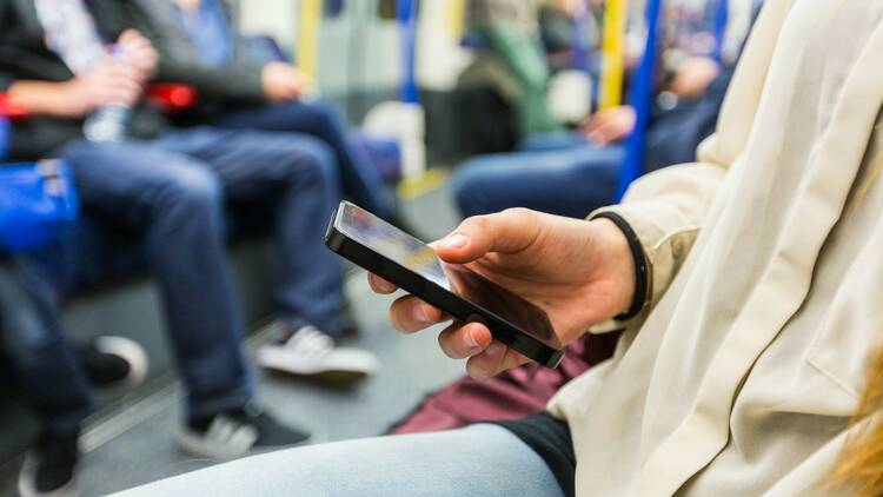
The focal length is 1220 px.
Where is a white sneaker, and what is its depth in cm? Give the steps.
Location: (317, 357)
Edges: (258, 350), (377, 364)
Apparent size = √((377 - 258)² + (364 - 350)²) = 120 px
Real size ≈ 23.7 cm
Depth = focal length × real size / apparent size = 1220 × 23.7 / 120 = 240.9 cm
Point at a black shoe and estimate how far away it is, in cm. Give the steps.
Location: (238, 435)
Edges: (177, 437), (309, 433)
Apparent size = √((309 - 177)² + (437 - 433)²) = 132 px
Real size ≈ 22.3 cm
Depth = focal length × real size / apparent size = 1220 × 22.3 / 132 = 206.1 cm
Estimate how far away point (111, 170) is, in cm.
211.7
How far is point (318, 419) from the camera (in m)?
2.23
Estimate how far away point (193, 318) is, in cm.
204.7
